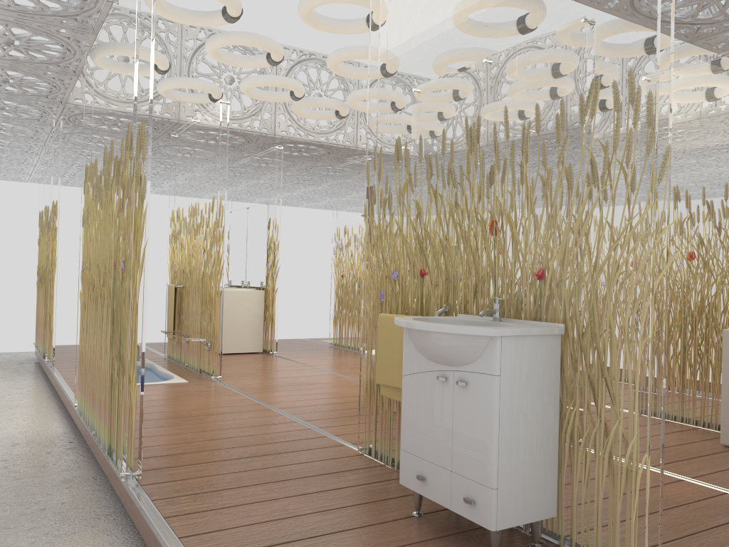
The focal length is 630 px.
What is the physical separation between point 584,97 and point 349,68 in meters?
4.37

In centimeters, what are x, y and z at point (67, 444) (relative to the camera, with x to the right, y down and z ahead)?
(-196, 113, 416)

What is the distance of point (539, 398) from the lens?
2272 millimetres

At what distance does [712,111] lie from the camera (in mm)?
4413

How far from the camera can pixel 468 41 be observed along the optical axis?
9.28ft

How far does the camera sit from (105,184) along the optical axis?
360 centimetres

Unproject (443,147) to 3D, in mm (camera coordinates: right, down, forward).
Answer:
(371, -588, 2954)

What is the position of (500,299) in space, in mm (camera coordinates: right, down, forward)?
(545, 104, 2526)

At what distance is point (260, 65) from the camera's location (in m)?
6.07

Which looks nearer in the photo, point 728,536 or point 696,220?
point 728,536

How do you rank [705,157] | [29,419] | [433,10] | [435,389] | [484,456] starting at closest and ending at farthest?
[484,456] → [435,389] → [433,10] → [705,157] → [29,419]

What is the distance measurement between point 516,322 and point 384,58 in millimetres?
1713

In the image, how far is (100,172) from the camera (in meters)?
3.75

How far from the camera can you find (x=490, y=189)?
2.67 metres

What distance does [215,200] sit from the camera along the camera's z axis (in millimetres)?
5882

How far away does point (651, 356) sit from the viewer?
6.62 ft

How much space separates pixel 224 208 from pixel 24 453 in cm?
272

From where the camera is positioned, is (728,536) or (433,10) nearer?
(728,536)

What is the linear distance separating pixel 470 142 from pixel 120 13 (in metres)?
1.99

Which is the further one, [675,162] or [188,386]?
[188,386]

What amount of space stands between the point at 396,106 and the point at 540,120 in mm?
1052

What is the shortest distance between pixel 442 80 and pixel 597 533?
202 cm

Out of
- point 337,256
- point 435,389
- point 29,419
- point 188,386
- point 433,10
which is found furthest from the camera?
point 337,256
